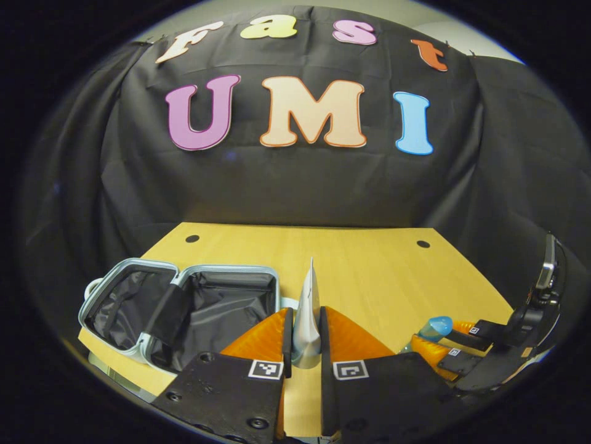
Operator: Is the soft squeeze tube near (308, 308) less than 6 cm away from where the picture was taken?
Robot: No
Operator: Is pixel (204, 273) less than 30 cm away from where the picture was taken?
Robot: No
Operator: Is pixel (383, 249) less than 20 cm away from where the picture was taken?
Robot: No
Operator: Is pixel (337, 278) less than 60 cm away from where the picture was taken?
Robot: Yes
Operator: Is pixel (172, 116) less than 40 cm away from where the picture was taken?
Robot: No
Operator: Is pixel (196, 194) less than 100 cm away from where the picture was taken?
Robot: Yes
